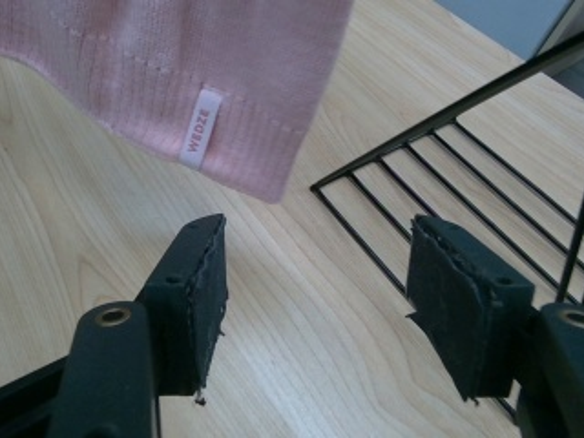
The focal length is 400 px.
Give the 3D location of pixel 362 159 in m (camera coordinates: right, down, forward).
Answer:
(0.051, -0.044, 0.293)

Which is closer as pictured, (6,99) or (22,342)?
(22,342)

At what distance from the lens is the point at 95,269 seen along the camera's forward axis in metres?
0.240

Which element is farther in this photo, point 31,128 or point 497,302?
point 31,128

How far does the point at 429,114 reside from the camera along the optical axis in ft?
1.180

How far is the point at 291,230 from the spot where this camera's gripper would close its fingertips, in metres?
0.161

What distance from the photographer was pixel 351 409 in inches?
8.41

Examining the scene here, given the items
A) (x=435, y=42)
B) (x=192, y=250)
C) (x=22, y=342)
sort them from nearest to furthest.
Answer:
(x=192, y=250) < (x=22, y=342) < (x=435, y=42)

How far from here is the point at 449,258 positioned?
0.083 m

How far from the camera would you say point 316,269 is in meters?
0.259

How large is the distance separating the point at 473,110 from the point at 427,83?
0.051m

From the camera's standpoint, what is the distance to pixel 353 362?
8.98 inches

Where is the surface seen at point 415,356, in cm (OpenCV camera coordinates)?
(7.2, 8.1, 23.4)

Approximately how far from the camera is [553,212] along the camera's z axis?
12.25 inches

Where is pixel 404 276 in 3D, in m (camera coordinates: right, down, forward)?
(0.074, 0.038, 0.264)

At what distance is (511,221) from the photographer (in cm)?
30.3

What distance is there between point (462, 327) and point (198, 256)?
2.14 inches

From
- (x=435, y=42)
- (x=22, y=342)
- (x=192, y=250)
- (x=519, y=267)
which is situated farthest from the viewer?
(x=435, y=42)

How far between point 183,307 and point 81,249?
209 millimetres

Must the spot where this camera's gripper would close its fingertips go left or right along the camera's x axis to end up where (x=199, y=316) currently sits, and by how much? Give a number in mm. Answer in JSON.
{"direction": "left", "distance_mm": 24}

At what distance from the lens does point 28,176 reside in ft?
0.888

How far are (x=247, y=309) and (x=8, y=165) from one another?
19.9 cm

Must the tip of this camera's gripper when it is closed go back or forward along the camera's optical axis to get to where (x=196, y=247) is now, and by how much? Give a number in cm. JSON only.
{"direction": "back", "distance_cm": 2.7}

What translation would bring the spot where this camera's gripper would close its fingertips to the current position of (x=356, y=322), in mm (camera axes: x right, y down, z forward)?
(33, 56, 129)

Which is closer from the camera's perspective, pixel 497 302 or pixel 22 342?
pixel 497 302

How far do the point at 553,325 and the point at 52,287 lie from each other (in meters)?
0.249

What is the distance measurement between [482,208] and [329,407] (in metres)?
0.191
